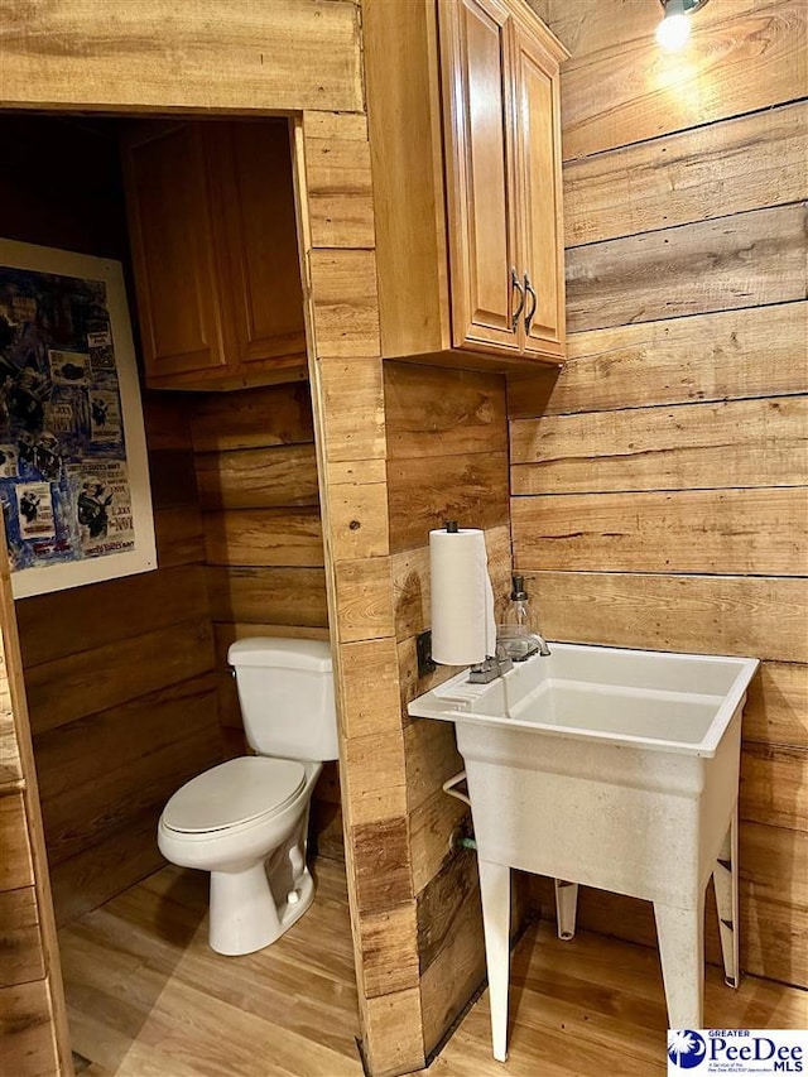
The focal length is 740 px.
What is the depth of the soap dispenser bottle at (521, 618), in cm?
195.9
